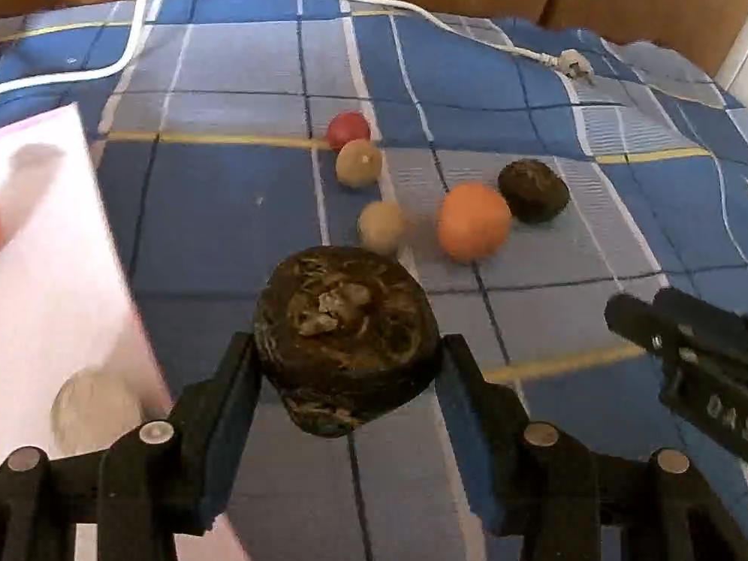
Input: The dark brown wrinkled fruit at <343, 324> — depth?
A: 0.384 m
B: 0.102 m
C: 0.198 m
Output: B
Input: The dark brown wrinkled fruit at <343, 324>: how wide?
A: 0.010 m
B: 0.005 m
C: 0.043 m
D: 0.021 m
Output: C
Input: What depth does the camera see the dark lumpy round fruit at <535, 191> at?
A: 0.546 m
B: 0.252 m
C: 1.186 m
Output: B
